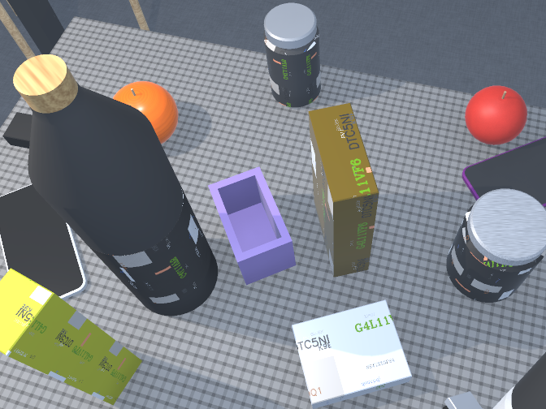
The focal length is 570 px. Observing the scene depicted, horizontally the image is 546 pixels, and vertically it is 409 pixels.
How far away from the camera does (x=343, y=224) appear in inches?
18.68

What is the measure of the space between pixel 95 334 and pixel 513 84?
1.74 metres

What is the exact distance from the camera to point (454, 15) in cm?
200.0

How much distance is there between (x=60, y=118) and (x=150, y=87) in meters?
0.31

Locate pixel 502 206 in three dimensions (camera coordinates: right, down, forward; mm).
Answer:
(199, 2, 482)

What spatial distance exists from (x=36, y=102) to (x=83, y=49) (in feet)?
1.57

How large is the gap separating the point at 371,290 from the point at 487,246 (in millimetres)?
141

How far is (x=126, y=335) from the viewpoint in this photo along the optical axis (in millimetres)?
573

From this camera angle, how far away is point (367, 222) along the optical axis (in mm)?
481

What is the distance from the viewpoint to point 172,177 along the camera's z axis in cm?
43.2

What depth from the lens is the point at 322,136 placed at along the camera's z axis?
1.529ft

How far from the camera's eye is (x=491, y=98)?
595 millimetres

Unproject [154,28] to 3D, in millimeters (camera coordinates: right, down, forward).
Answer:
(-430, -642, 2097)

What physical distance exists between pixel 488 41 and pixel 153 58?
5.027ft

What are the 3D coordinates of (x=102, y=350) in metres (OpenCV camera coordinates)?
(-0.141, 0.121, 0.478)

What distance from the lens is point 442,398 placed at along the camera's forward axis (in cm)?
51.4

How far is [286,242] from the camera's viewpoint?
1.761 feet

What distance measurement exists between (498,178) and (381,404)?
10.74 inches
